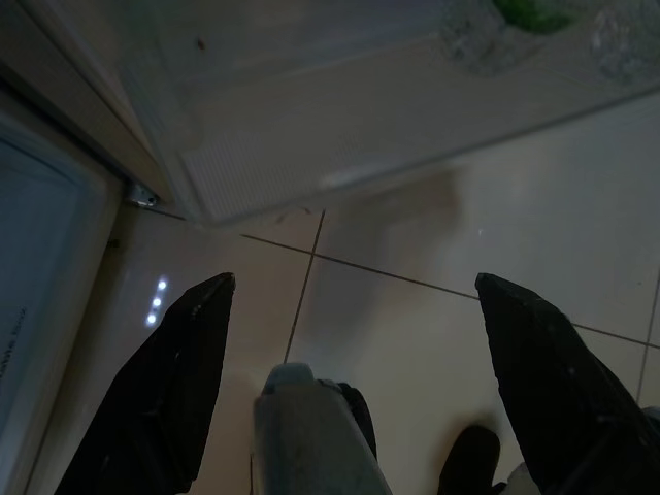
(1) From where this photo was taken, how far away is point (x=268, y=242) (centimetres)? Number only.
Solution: 59.2
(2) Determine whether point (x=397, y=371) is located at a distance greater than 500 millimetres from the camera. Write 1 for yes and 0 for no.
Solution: 1
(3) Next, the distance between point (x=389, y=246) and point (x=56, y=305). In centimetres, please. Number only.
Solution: 43.0
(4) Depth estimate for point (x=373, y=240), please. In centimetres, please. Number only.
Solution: 61.9
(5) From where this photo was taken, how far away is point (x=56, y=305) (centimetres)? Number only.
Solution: 44.0
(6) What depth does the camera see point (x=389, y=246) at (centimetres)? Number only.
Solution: 62.2
